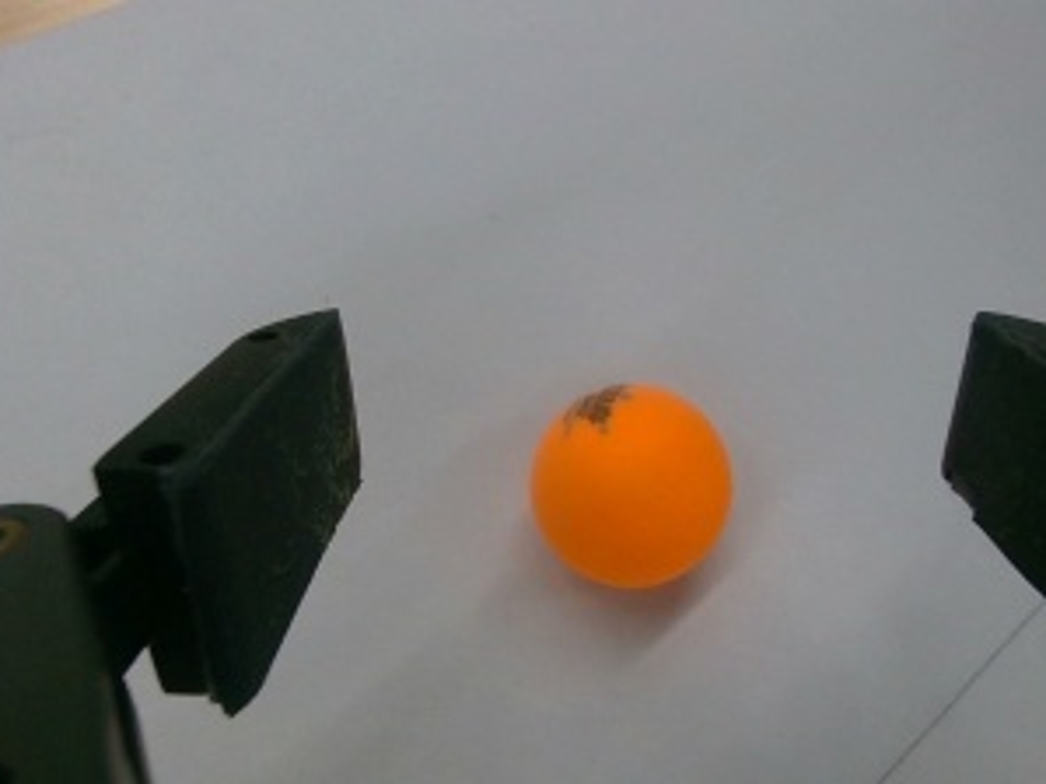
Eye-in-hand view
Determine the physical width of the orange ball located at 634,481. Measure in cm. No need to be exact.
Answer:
I'd put it at 4 cm.
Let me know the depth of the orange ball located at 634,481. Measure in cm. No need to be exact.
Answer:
13 cm from the camera.
